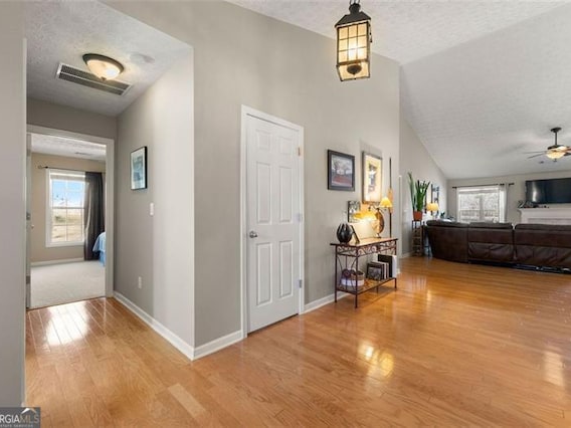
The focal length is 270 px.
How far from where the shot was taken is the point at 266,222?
2.69m

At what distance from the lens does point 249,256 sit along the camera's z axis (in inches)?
100

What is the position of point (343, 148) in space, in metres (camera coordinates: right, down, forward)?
(0.76, -0.85, 3.53)

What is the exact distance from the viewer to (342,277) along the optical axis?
339 cm

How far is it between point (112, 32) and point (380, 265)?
3.71 m

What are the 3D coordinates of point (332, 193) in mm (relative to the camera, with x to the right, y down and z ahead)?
(586, -255, 3376)

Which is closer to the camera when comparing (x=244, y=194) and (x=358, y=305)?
(x=244, y=194)

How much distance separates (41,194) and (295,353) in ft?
21.9

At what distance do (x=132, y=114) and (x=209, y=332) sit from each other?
2.60 meters

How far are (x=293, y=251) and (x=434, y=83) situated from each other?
4610 mm

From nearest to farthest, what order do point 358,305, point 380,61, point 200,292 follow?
point 200,292
point 358,305
point 380,61

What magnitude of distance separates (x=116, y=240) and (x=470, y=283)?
502 centimetres

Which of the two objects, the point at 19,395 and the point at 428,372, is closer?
the point at 19,395

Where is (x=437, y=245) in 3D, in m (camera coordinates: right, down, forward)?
(3.39, 0.70, 5.93)

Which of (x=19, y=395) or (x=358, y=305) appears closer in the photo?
(x=19, y=395)

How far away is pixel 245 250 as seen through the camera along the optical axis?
98.2 inches

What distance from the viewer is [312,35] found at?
3136 mm

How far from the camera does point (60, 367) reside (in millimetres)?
2081

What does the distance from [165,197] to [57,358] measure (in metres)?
1.46

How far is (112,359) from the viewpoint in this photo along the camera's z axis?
2173mm

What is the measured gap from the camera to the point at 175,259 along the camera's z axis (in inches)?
94.8

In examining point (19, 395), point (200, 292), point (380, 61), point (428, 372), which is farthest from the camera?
point (380, 61)

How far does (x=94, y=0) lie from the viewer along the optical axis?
5.81 feet
